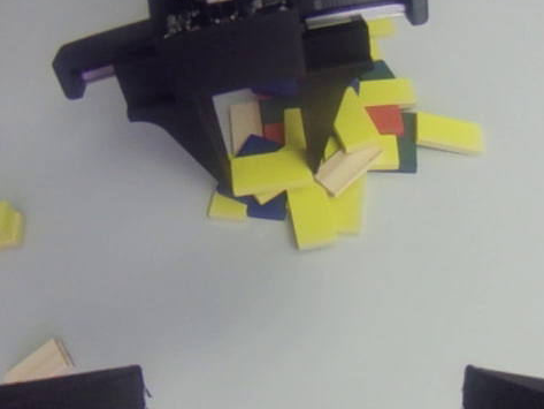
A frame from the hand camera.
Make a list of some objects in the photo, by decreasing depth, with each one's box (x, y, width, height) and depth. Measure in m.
- natural wooden block: [229, 100, 34, 54]; 0.323 m
- yellow block: [359, 78, 57, 30]; 0.316 m
- red block: [366, 105, 39, 32]; 0.307 m
- yellow block: [284, 108, 23, 45]; 0.305 m
- yellow block: [416, 113, 68, 41]; 0.304 m
- yellow block: [208, 190, 39, 31]; 0.295 m
- yellow block: [334, 89, 48, 63]; 0.292 m
- natural wooden block: [315, 147, 67, 50]; 0.289 m
- yellow block: [331, 175, 36, 60]; 0.289 m
- yellow block: [230, 149, 83, 48]; 0.285 m
- yellow block: [288, 183, 49, 67]; 0.282 m
- natural wooden block: [5, 339, 69, 45]; 0.257 m

